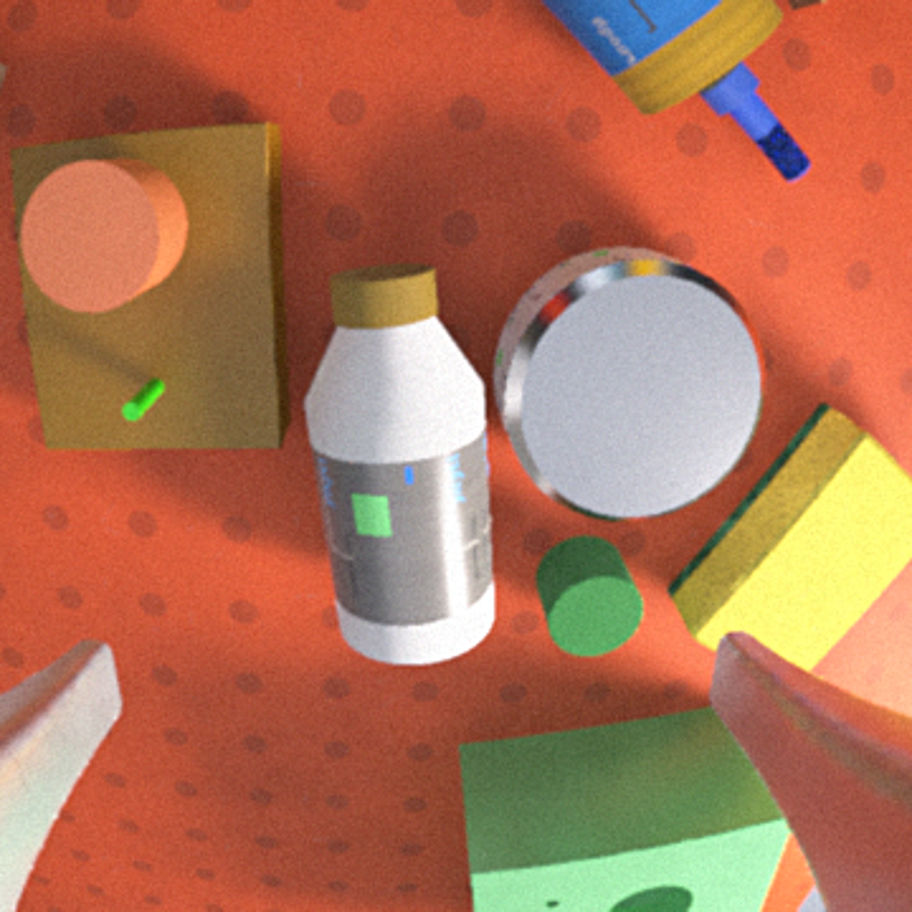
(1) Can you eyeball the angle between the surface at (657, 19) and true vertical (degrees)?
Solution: 59°
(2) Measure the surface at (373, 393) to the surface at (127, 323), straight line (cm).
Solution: 8.1 centimeters
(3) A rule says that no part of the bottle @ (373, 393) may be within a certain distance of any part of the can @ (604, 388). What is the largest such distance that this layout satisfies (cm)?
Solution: 0.6 centimeters
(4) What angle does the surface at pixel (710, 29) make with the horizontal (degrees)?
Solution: 10°
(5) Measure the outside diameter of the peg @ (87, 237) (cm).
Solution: 4.1 centimeters
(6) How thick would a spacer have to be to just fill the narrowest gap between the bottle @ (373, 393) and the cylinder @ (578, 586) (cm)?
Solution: 2.0 centimeters
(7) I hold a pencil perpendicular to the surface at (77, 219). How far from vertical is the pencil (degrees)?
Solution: 0°
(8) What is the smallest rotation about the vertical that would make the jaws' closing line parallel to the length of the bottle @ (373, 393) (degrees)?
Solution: 86°
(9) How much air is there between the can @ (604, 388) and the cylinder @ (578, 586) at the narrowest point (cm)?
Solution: 2.2 centimeters
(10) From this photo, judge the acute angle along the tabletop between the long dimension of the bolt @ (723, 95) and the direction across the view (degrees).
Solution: 43°
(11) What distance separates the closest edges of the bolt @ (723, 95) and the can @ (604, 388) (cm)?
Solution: 4.5 centimeters
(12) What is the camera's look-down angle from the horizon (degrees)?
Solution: 66°
